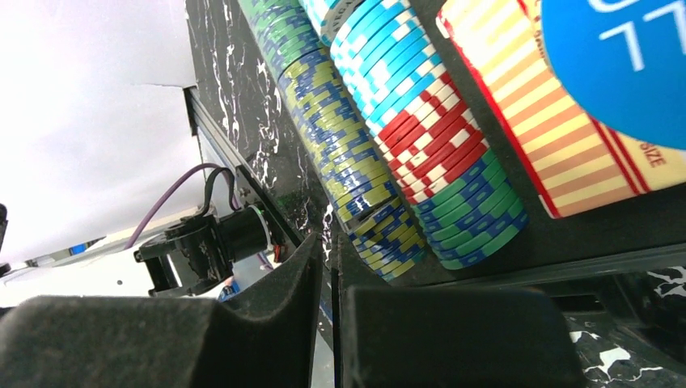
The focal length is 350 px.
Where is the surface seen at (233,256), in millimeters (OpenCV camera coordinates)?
(-134, 72, 426)

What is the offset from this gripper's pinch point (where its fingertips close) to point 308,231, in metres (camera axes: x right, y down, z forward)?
(-0.030, 0.019, 0.227)

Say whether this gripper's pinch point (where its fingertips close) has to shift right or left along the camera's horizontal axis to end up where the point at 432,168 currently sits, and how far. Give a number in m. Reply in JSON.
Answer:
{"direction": "right", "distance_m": 0.036}

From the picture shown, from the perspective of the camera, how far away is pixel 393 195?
0.152 meters

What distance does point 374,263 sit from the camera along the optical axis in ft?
0.511

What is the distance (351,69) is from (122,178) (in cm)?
65.6

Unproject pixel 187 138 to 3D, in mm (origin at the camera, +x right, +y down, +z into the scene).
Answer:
(-299, -113, 668)

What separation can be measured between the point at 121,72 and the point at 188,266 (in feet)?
1.142

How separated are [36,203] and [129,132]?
186 mm

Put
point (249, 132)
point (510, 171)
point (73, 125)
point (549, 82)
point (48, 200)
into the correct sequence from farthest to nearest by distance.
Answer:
point (48, 200)
point (73, 125)
point (249, 132)
point (510, 171)
point (549, 82)

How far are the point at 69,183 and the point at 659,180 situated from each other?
735 mm

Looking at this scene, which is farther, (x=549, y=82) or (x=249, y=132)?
(x=249, y=132)

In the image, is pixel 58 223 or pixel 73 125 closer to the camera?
pixel 73 125

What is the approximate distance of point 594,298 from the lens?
98mm

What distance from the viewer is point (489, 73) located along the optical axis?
3.55 inches

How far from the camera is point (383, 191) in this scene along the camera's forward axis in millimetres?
152

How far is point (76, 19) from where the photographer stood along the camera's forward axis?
18.03 inches

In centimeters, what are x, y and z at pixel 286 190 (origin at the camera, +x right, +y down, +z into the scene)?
(-6.3, -0.8, 39.0)

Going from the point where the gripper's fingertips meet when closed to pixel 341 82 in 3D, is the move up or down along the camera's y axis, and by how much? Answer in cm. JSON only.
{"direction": "up", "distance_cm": 7.0}

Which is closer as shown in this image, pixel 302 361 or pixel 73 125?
pixel 302 361

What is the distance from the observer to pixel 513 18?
8.1cm

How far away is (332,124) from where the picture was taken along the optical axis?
0.514ft

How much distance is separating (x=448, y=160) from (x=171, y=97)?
2.008ft

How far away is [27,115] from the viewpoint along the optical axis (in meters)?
0.494

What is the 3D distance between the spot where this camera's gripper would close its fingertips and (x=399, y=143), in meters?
0.055

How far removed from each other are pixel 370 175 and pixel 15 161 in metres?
0.623

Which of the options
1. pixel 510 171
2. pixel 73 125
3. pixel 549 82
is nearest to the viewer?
pixel 549 82
